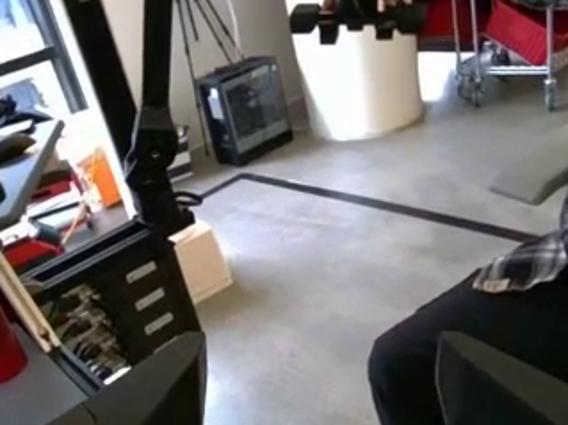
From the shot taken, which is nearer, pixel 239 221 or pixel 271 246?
pixel 271 246

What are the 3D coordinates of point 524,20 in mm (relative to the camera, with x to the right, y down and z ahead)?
(1298, -1036, 3228)

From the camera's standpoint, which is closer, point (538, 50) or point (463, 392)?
point (463, 392)

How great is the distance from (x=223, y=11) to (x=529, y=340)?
3420mm

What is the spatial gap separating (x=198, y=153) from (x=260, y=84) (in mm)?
637

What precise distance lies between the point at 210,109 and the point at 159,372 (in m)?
3.585

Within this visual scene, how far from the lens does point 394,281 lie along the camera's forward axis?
2.139 m

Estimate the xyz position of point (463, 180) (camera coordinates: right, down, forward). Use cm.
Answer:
(85.7, -14.9, 279.9)

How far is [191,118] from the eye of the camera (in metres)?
3.792

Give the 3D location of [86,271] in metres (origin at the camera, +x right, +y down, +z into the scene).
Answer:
(-0.261, 0.078, 0.750)

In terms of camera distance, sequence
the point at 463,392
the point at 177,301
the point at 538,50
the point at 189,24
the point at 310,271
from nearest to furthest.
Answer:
1. the point at 463,392
2. the point at 177,301
3. the point at 310,271
4. the point at 538,50
5. the point at 189,24

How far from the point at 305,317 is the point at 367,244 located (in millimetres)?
536

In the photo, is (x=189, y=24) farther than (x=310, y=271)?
Yes

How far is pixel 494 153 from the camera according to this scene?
301.0cm

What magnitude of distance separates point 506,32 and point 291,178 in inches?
57.16

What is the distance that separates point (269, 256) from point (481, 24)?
6.630 feet

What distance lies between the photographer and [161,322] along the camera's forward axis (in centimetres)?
82.6

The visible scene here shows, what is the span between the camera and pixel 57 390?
557mm

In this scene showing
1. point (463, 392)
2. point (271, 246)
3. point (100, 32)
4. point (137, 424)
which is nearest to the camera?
point (137, 424)

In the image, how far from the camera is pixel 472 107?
12.188 feet

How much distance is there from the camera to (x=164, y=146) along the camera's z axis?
2.615 feet

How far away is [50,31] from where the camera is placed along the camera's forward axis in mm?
3479

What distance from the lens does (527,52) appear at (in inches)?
129.68
